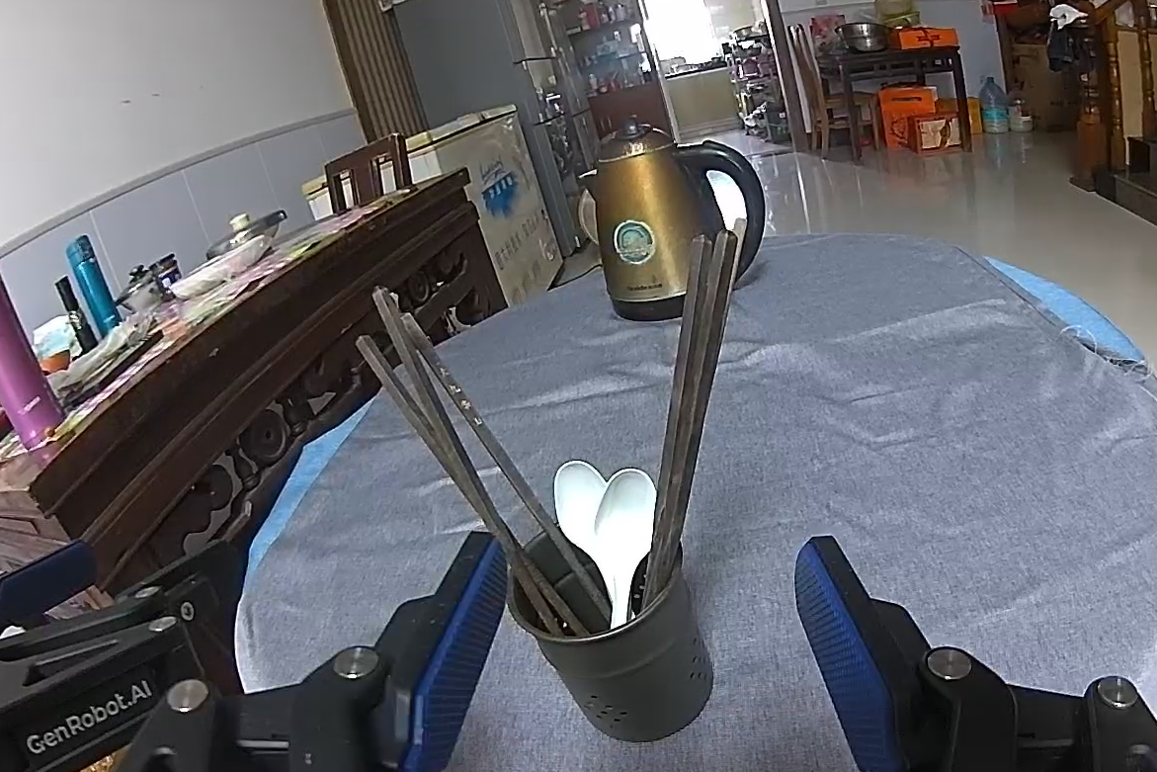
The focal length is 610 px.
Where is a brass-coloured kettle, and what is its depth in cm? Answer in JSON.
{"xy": [654, 197], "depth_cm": 65.2}
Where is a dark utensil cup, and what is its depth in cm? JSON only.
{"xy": [637, 679], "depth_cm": 22.9}
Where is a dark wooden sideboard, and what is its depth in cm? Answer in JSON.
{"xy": [182, 465], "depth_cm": 43.0}
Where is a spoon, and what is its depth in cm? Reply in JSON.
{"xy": [626, 509], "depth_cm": 24.7}
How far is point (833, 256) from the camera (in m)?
0.758
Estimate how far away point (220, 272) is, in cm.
75.4
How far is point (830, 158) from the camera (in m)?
3.868
